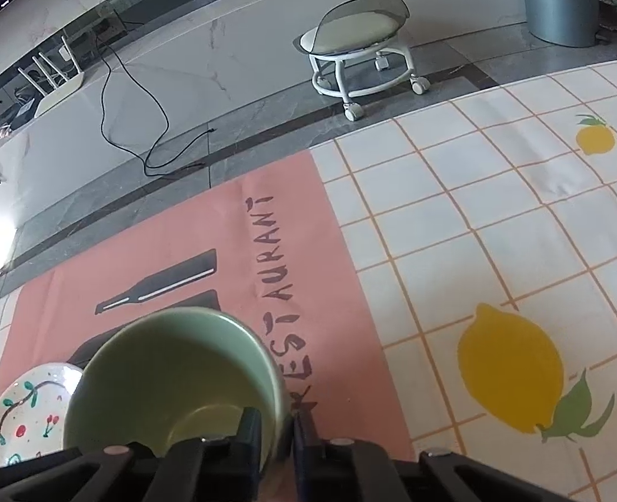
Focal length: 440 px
What's the distance to the spot at (601, 190) from the camera position?
a. 0.218m
b. 0.092m
c. 0.060m
d. 0.142m
a

What's the range from the camera to the spot at (7, 174)?
a. 0.461m
b. 0.744m
c. 0.285m
d. 1.201m
d

Tell me the distance from the viewpoint to the spot at (615, 86).
a. 0.131m
b. 0.275m
b

Work out how far the spot at (182, 334) is from the camera's viewpoint.
a. 1.486m
b. 0.333m
c. 0.704m
d. 0.158m
d

Using depth, how far is the spot at (7, 174) from the spot at (461, 303)?
a. 1.484m
b. 2.745m
a

